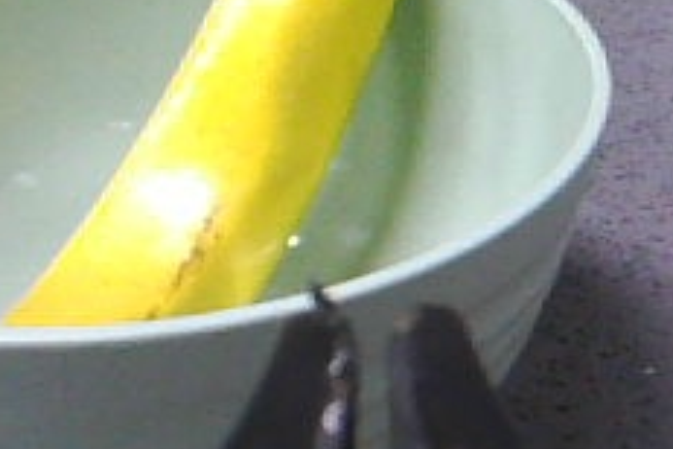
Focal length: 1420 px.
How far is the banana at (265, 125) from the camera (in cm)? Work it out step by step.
Physical size ~ 4.1 cm
Edges: (179, 70), (328, 166)
Size in the image = sqrt((328 - 179)**2 + (166 - 70)**2) = 177 px
Depth = focal length * physical size / size in the image = 1420 * 4.1 / 177 = 32.9 cm
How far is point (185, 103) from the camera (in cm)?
32.4
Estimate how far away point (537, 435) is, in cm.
32.7
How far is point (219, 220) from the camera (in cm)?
30.7
